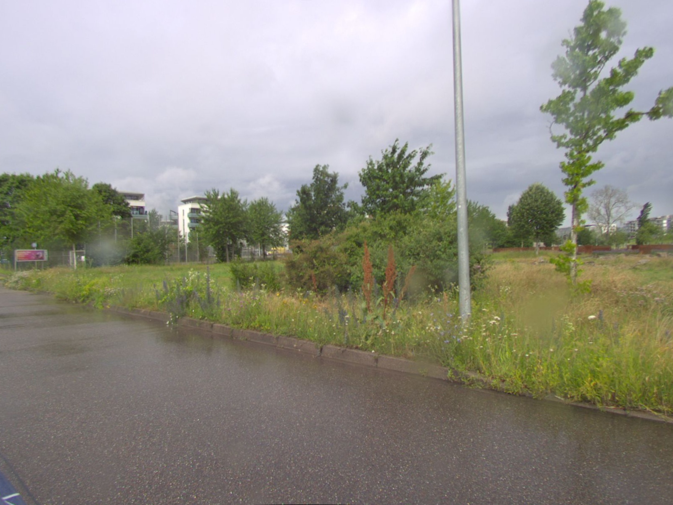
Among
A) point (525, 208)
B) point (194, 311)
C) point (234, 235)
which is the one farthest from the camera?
point (234, 235)

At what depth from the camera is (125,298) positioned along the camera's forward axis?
1116 centimetres

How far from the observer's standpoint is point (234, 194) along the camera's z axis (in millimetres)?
49071

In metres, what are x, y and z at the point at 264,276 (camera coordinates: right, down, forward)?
(-2.21, 0.72, 12.71)

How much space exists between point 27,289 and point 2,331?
14475 millimetres

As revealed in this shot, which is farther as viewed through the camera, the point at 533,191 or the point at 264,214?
the point at 264,214

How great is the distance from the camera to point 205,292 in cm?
1050

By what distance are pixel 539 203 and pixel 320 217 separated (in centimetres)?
2244

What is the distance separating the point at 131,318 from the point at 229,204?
39223mm

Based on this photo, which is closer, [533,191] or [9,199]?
[533,191]

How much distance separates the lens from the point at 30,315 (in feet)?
34.8

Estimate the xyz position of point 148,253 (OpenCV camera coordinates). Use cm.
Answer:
(-1677, 14, 3631)

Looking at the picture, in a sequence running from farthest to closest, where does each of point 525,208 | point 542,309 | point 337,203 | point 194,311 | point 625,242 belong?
point 625,242 → point 525,208 → point 337,203 → point 194,311 → point 542,309

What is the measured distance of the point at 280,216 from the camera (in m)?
66.6

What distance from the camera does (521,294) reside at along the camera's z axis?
8.71m

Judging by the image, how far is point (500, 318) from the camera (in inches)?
227

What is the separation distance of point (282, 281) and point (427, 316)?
21.8 feet

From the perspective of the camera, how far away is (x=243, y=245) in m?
58.2

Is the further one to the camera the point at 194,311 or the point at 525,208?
the point at 525,208

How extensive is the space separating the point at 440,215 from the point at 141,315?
307 inches

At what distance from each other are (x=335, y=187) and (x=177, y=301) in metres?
31.4

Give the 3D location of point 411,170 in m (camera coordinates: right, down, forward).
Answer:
(3.00, -3.19, 17.08)

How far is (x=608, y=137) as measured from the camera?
7467 mm
